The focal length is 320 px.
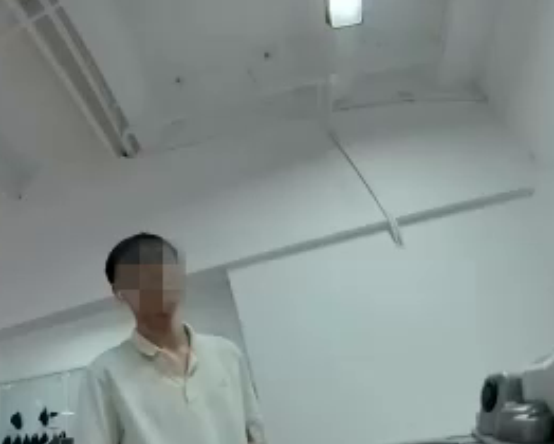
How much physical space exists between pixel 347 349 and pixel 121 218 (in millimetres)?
1737

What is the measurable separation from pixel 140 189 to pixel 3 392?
389.1 cm

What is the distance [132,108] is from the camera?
2.252 m

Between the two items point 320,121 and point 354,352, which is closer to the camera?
point 354,352

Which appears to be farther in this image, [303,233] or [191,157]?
[191,157]

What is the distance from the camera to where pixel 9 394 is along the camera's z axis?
114.85 inches

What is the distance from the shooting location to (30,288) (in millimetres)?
1835

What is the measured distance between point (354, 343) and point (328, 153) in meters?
1.302

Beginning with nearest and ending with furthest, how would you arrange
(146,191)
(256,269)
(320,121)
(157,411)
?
(157,411)
(256,269)
(146,191)
(320,121)

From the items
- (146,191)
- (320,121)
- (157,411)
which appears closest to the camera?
(157,411)

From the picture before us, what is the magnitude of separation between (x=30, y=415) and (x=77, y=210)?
10.464 feet

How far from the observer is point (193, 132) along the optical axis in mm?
2559

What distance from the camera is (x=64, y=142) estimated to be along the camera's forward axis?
241.4 cm

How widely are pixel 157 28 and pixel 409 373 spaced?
2.556m

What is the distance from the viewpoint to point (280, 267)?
200.0 cm

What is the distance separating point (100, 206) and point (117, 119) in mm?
681

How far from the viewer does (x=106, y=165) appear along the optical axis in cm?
250.4

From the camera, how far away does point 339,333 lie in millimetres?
1799

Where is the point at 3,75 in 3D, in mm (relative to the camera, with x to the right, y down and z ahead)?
(-1782, -1251, 1764)

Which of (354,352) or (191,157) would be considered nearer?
(354,352)

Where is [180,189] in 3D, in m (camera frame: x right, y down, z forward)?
(-0.669, -0.257, 2.312)

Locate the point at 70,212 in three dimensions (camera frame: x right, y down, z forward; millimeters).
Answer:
(-1597, -163, 2237)

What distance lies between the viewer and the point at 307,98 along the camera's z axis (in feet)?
8.704
